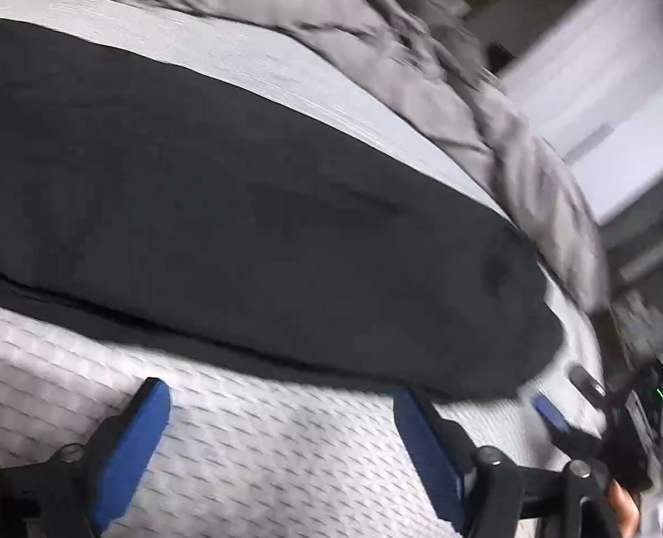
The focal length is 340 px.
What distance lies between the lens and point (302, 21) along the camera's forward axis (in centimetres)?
49.3

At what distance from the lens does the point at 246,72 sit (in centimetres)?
38.1

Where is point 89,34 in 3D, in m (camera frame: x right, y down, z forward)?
(-0.239, -0.259, 0.232)

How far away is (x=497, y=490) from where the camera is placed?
2.53 inches

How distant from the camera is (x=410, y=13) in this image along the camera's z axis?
2.108 feet

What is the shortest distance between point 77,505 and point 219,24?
611 mm

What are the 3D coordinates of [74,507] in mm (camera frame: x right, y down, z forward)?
(-52, 49, 43)

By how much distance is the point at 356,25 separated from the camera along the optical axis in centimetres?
54.9

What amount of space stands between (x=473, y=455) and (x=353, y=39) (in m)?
0.674

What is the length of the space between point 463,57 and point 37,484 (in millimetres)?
959

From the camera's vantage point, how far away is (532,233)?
0.860m

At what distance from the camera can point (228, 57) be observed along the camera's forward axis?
0.382 metres

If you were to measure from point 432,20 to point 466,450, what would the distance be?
904mm

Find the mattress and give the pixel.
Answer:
(235,500)

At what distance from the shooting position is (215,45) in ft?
1.255
